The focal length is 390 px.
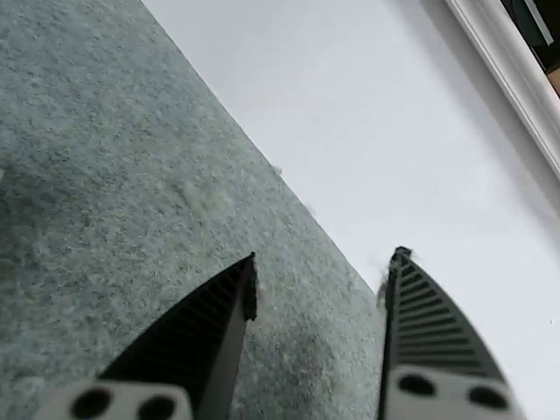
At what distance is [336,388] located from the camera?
330 mm

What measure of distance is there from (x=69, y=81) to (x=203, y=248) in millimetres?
149

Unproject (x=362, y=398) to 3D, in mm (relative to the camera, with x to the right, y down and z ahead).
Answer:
(74, 167, 352)

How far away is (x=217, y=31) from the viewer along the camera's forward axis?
0.418 m

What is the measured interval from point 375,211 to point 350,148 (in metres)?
0.080

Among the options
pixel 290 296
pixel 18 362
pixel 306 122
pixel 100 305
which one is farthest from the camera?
pixel 306 122

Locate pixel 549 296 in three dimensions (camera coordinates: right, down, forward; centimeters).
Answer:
(30.9, 9.9, 45.4)

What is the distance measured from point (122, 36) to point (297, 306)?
0.290 meters

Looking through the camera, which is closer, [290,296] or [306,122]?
[290,296]

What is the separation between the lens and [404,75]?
1.292 ft

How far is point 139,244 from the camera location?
0.811 feet

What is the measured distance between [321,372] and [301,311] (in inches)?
2.06

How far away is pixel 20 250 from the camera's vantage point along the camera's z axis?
188 millimetres

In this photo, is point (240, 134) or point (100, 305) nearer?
point (100, 305)

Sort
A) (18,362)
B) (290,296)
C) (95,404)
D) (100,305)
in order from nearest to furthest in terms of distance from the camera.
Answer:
1. (95,404)
2. (18,362)
3. (100,305)
4. (290,296)

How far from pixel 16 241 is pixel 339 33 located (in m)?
0.334

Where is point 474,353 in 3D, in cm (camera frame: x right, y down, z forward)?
(4.0, 3.0, 8.2)

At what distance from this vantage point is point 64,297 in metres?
0.193

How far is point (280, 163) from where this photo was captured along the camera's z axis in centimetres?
46.1

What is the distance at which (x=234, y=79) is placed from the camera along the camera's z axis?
0.434 metres

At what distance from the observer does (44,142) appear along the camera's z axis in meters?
0.232

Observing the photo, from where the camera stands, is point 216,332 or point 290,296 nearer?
point 216,332

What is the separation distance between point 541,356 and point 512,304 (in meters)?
0.087
